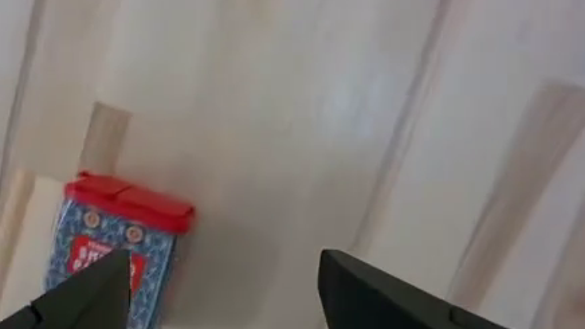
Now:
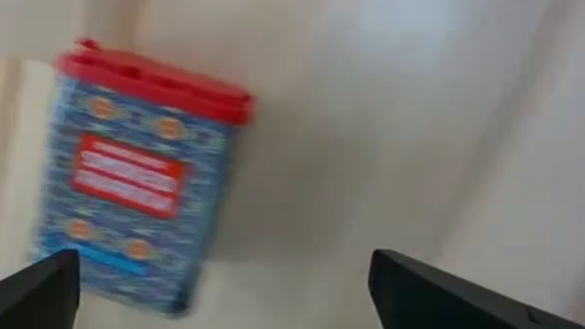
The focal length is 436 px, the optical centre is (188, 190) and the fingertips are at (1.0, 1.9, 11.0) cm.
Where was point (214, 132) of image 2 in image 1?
[165, 237]
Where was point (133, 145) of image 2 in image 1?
[111, 245]
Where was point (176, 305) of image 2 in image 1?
out of view
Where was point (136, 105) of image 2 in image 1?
[114, 218]
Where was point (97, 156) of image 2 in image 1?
[85, 251]
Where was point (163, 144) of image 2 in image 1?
[130, 244]
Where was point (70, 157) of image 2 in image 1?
[67, 251]
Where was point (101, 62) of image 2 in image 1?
[93, 190]
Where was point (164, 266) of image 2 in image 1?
[130, 328]
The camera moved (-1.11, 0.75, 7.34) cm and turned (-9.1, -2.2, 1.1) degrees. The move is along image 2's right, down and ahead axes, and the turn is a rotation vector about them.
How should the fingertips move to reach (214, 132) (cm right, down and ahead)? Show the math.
In image 1: (165, 237)
Lens distortion: small
Without the rotation = (165, 237) rotated by (9.1, 2.2, -1.1) degrees = (182, 168)
Shift in y = 168 - 132 = 36 px
Pixels from centre = 168 - 190 = -22 px
Depth = (focal length * move down - pixels from centre * move ahead) / shift = (436 * 0.75 - (-22) * 7.34) / 36 = (327 - (-161.48)) / 36 = 488.48 / 36 = 13.6 cm
Right of the camera = (x - centre x) * depth / focal length = (214 - 188) * 13.6 / 436 = 0.8 cm
Down from the camera = (y - centre y) * depth / focal length = (132 - 190) * 13.6 / 436 = -1.8 cm
From the fingertips = (right, down, depth) - fingertips = (0.8, -1.8, 13.6) - (1.0, 1.9, 11.0) = (-0.2, -3.7, 2.6) cm
Between the fingers? no
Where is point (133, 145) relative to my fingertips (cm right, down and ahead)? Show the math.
In image 1: (111, 245)
Lens distortion: small
Without the rotation = (111, 245) rotated by (9.1, 2.2, -1.1) degrees = (129, 177)
Shift in y = 177 - 145 = 32 px
Pixels from centre = 177 - 190 = -13 px
Depth = (focal length * move down - pixels from centre * move ahead) / shift = (436 * 0.75 - (-13) * 7.34) / 32 = (327 - (-95.42)) / 32 = 422.42 / 32 = 13.2 cm
Right of the camera = (x - centre x) * depth / focal length = (133 - 188) * 13.2 / 436 = -1.7 cm
Down from the camera = (y - centre y) * depth / focal length = (145 - 190) * 13.2 / 436 = -1.4 cm
From the fingertips = (right, down, depth) - fingertips = (-1.7, -1.4, 13.2) - (1.0, 1.9, 11.0) = (-2.7, -3.3, 2.2) cm
Between the fingers? no
